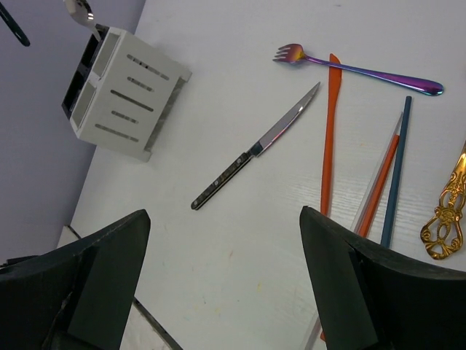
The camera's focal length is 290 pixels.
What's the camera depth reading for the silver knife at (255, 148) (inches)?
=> Approx. 14.0 inches
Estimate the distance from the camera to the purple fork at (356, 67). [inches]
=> Approx. 11.4 inches
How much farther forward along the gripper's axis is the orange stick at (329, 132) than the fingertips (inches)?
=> Approx. 5.5 inches
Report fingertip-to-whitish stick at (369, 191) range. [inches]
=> Approx. 6.3 inches
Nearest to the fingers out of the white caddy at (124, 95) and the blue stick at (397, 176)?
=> The blue stick
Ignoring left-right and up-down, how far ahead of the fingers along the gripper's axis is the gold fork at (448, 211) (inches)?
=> Approx. 1.2 inches
